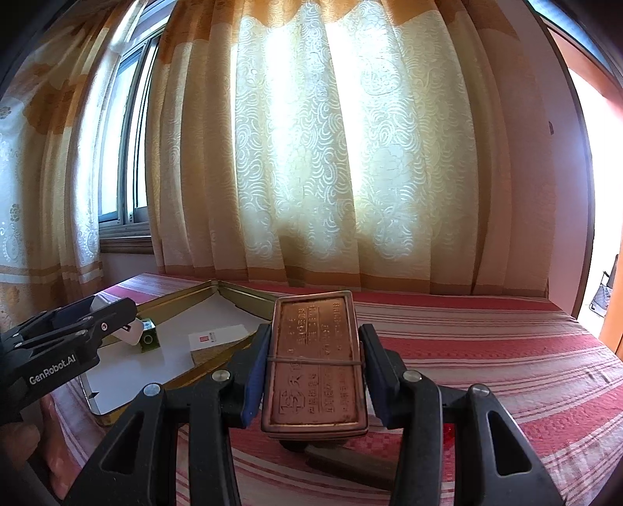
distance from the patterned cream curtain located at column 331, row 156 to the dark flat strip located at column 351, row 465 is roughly 45.1 centimeters
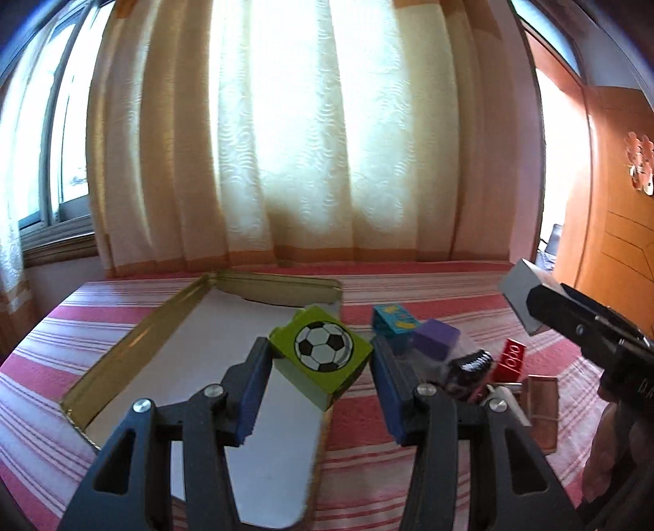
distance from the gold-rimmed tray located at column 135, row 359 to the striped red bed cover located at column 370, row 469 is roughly 23.5 centimeters
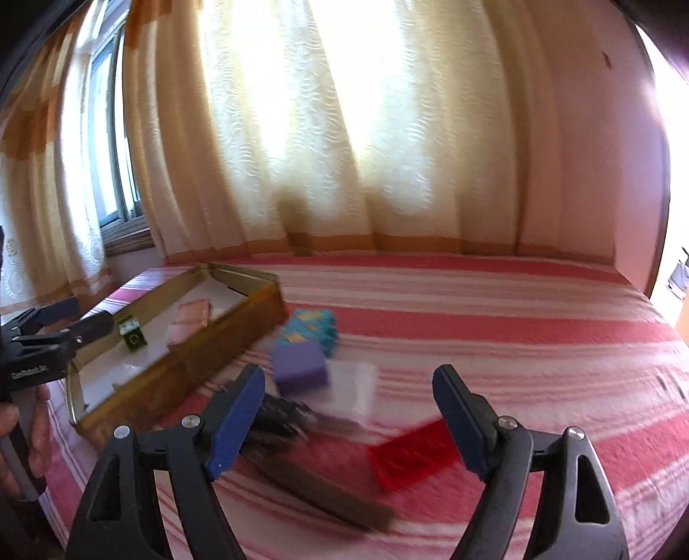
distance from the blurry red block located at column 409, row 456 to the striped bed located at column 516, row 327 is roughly 20.0 centimeters
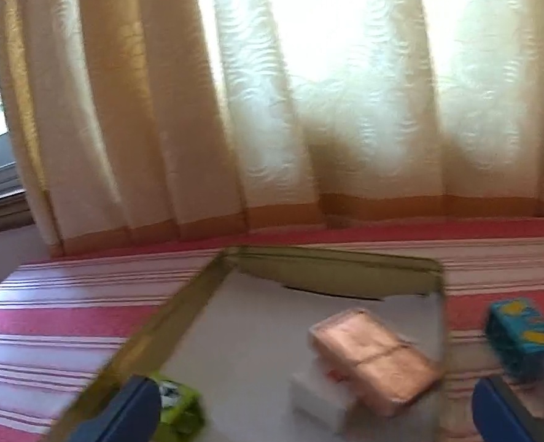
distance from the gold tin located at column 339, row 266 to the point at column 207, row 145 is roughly 22.1 centimeters
